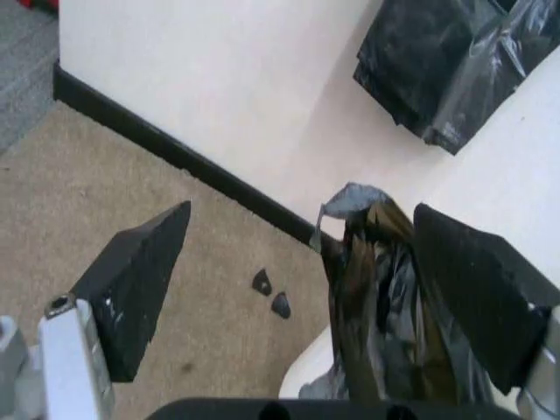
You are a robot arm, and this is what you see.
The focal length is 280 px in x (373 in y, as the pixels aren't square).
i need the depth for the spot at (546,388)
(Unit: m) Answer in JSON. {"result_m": 0.067}
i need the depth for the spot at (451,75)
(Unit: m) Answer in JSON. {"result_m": 0.408}
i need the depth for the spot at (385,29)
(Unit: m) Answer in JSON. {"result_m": 0.386}
